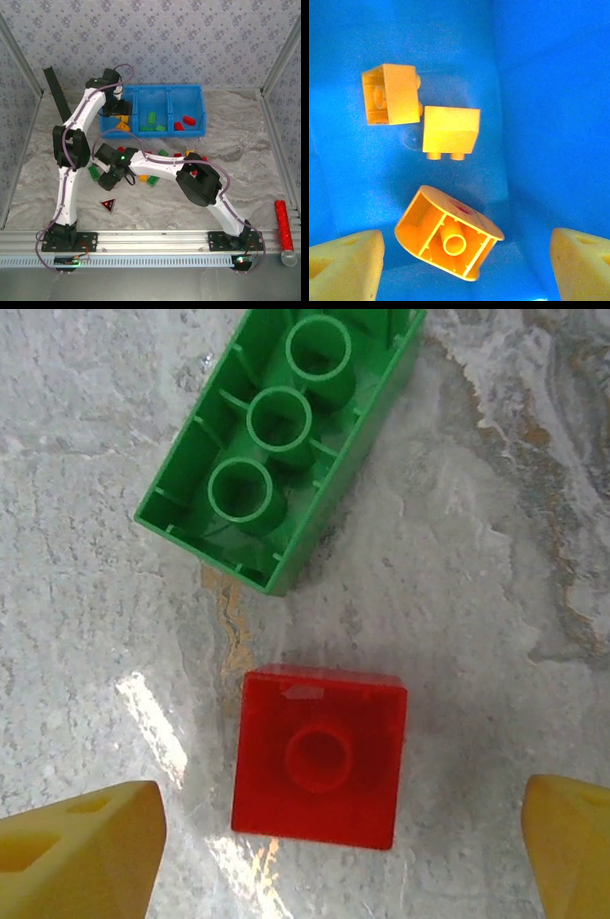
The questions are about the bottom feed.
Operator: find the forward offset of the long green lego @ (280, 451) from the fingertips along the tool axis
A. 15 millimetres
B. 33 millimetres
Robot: B
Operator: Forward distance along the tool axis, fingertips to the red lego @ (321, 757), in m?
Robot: 0.007 metres
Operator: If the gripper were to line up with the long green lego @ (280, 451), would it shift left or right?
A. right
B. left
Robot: B
